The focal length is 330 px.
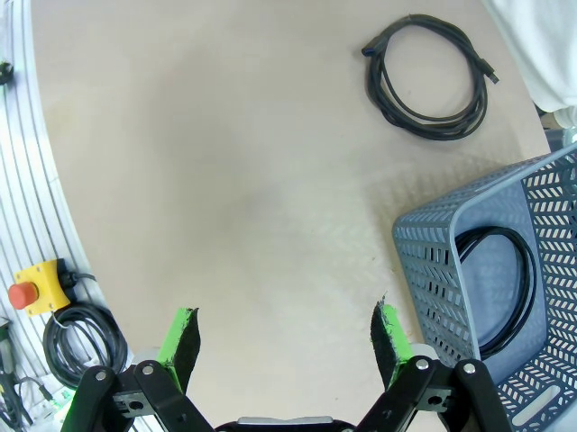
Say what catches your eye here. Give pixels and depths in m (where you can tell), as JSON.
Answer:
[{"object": "yellow emergency-stop box", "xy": [40, 285], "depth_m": 0.373}, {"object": "loose cable", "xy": [428, 77]}]

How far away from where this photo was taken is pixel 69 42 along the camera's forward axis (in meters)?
0.286

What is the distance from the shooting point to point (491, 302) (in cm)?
34.3

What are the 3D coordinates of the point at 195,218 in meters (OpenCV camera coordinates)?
(-0.091, -0.004, 0.310)

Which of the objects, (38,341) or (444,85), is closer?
(444,85)

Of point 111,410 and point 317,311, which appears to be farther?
point 317,311

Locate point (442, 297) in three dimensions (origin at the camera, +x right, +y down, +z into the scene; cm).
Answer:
(12.9, 6.3, 24.8)

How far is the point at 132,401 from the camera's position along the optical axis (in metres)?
0.081

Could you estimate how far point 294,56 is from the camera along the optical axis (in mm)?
314

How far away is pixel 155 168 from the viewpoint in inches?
11.99

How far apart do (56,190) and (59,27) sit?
25.5 centimetres

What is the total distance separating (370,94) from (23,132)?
550mm

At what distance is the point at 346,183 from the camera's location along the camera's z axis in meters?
0.323

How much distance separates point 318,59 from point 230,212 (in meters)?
0.186

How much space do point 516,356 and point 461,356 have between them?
0.221 m

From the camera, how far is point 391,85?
0.325m

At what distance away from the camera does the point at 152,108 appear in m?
0.302
